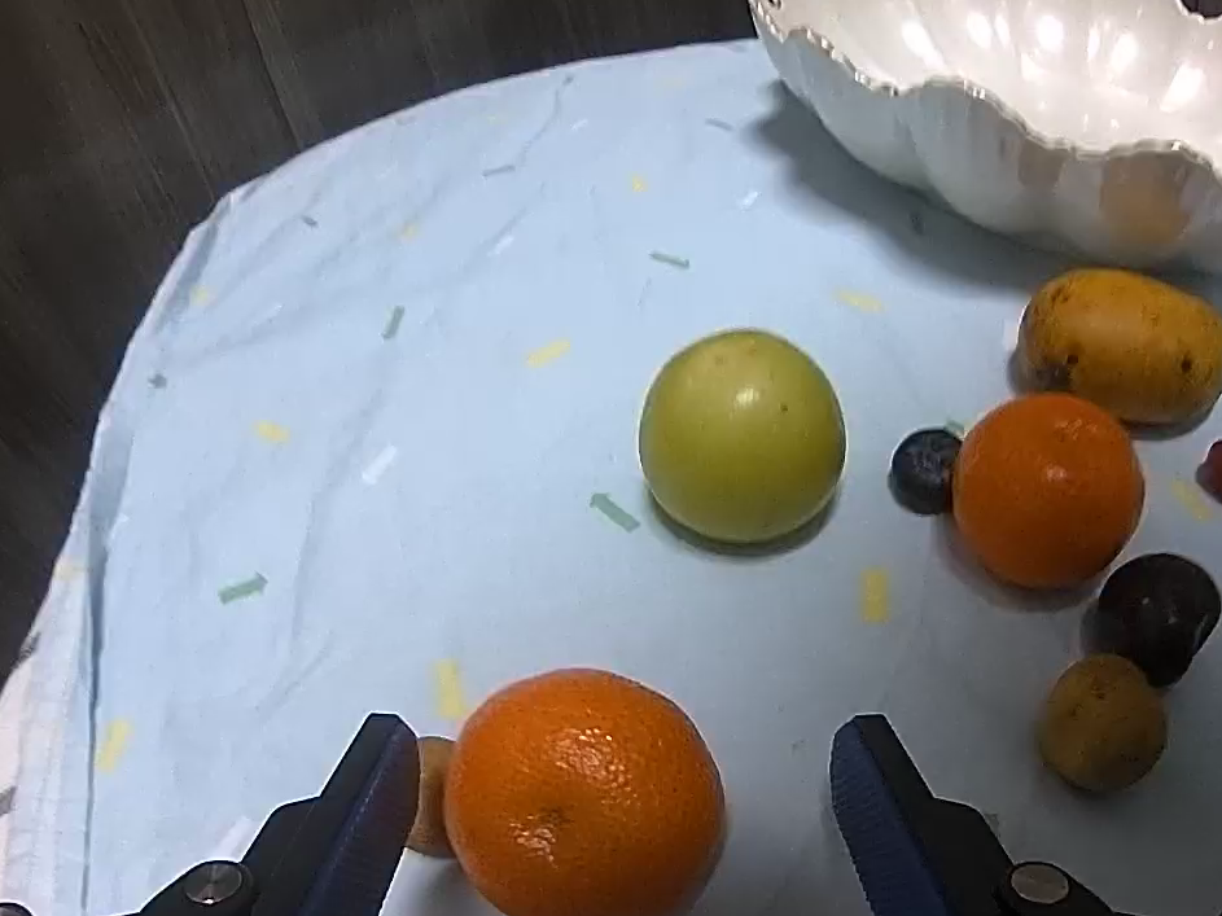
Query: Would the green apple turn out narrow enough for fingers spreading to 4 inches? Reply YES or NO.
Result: YES
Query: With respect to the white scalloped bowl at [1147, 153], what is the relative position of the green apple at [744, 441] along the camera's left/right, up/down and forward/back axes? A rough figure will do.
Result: 4 inches to the left; 3 inches down; 0 inches forward
